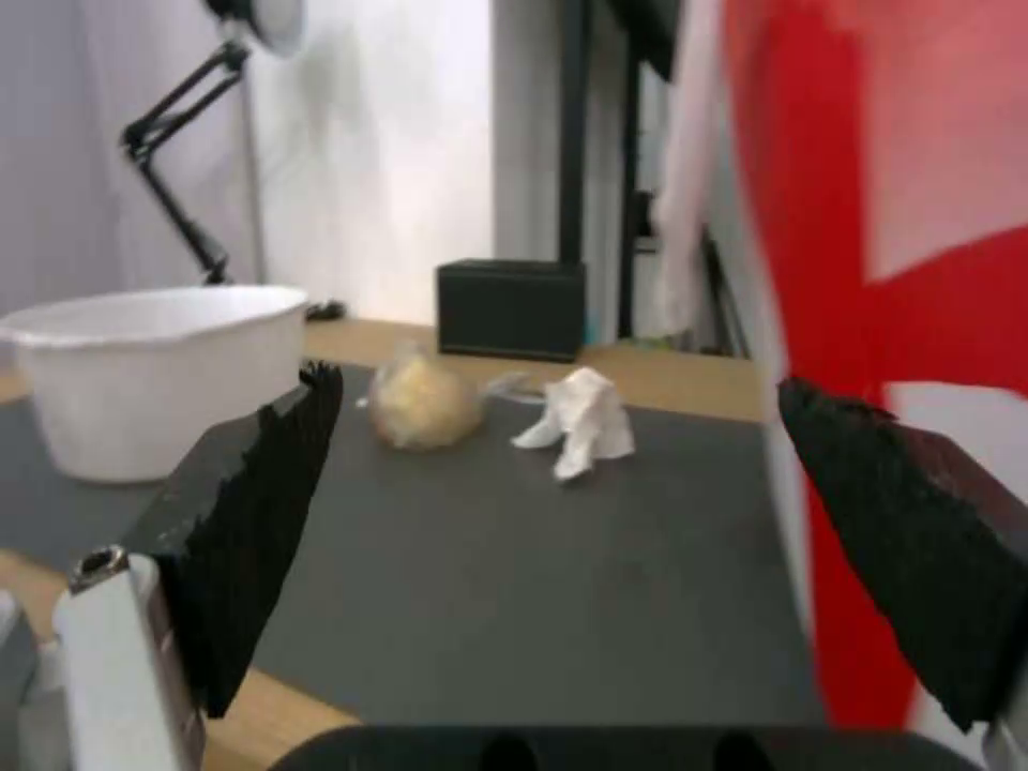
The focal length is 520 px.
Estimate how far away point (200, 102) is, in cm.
84.8
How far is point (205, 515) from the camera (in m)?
0.076
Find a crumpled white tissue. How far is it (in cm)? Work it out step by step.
Pixel: (577, 421)
Edge pixels: (520, 447), (621, 404)
Size in pixels = √((621 − 520)² + (447 − 404)²) = 110 px
Real size ≈ 9.4 cm
Distance = focal length × real size ÷ size in pixels = 520 × 9.4 ÷ 110 = 44.4 cm
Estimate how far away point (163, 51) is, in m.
1.041
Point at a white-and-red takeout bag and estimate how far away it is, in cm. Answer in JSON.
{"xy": [889, 214], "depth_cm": 13.5}
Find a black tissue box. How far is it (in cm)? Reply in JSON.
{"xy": [511, 306], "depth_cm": 70.7}
